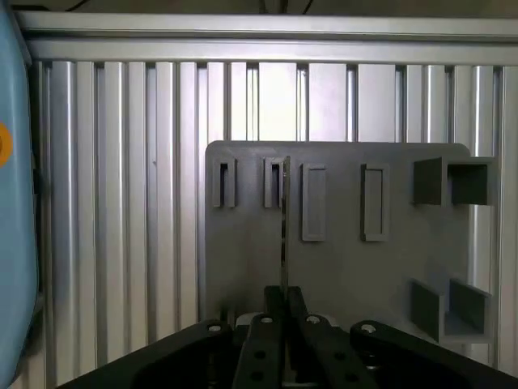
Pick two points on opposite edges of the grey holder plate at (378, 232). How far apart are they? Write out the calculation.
Real size ≈ 20.5 cm
Opposite edges: (206, 234), (467, 244)
Apparent size = sqrt((467 - 206)^2 + (244 - 234)^2) = 261 px
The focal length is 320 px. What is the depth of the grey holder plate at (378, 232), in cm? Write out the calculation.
Distance from the camera = focal length * real size / apparent size = 320 * 20.5 / 261 = 25.1 cm
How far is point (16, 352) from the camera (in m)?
0.214
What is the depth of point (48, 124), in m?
0.249
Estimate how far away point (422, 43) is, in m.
0.256
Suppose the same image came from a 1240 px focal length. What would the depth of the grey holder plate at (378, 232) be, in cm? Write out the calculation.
Distance from the camera = focal length * real size / apparent size = 1240 * 20.5 / 261 = 97.4 cm
